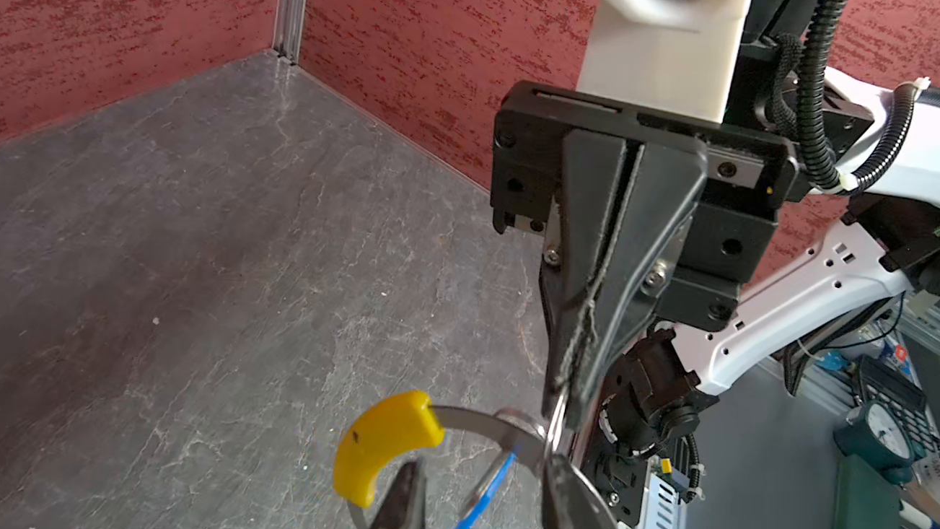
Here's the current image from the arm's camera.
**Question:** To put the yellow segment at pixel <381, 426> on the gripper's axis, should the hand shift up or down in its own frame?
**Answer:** down

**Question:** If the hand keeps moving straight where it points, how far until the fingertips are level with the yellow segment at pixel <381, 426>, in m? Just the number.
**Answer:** 0.036

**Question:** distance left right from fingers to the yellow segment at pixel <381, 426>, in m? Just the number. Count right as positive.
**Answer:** -0.028

